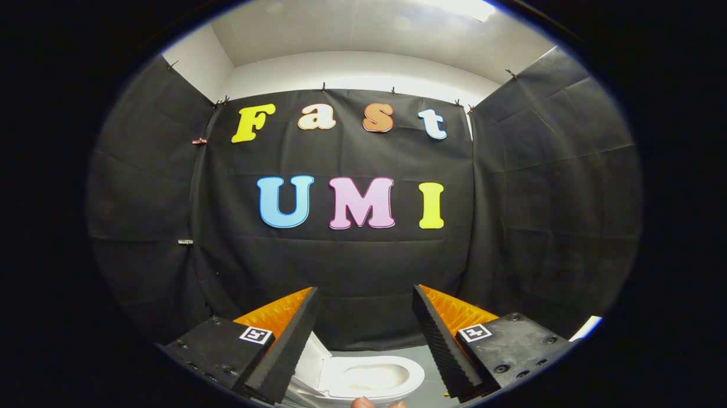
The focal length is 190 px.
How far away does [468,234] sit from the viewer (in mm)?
1081

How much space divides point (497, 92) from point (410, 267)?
1440 millimetres

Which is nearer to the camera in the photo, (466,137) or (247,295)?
(247,295)

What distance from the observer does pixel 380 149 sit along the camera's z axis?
1.114m

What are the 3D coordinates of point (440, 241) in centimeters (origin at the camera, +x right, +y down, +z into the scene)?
(45.4, 25.4, 104.8)

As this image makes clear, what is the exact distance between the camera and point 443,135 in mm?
1167

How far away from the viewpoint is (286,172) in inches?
40.22

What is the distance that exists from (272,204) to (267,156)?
34.7 centimetres

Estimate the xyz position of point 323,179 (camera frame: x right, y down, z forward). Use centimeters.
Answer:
(-22.2, -15.8, 103.8)

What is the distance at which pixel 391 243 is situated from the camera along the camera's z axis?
3.310ft

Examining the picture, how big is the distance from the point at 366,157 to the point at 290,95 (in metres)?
0.820

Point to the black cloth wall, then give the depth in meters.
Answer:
(363, 266), 0.965 meters

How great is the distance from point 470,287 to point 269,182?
1436mm

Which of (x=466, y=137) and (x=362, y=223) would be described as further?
(x=466, y=137)

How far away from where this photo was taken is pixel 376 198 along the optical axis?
1.050 m

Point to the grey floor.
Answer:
(431, 377)

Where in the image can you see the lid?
(309, 357)

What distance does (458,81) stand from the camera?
4.474ft

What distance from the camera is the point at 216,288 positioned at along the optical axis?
2.645 ft
